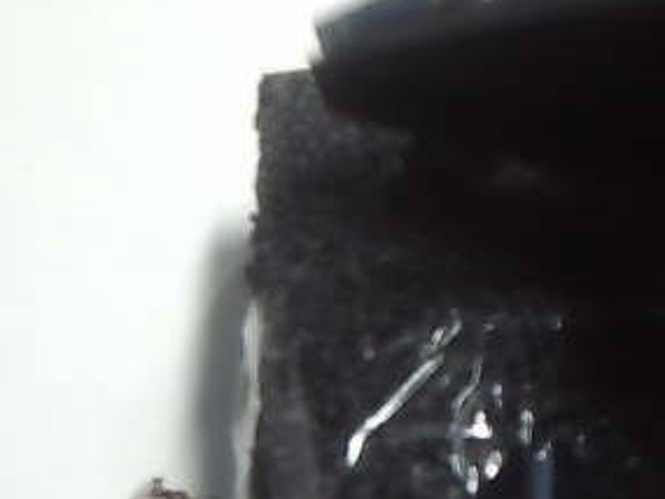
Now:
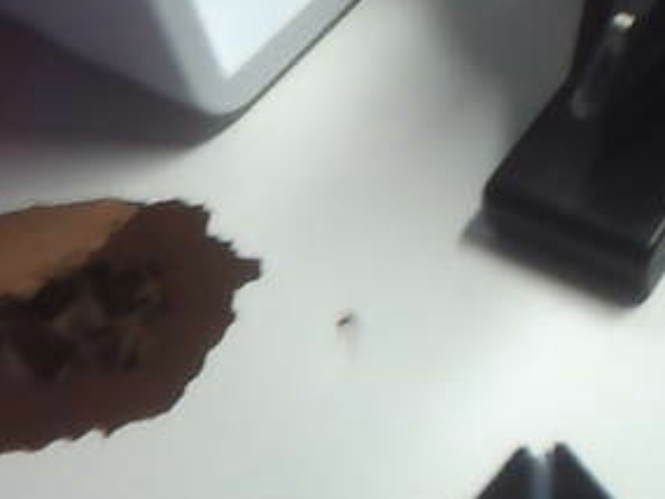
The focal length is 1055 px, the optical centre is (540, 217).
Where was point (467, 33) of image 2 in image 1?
out of view
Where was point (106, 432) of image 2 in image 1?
out of view
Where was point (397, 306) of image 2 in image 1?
out of view
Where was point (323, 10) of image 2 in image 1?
out of view
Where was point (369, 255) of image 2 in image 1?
out of view
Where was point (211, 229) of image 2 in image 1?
out of view
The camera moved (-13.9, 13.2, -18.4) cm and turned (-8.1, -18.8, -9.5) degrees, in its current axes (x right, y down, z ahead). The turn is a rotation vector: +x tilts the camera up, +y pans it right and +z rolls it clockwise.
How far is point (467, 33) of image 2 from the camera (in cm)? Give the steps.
Same point in image 1: out of view, so can't triangulate
Depth ~ 33.7 cm
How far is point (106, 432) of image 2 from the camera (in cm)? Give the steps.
Same point in image 1: out of view, so can't triangulate
Depth ~ 26.9 cm
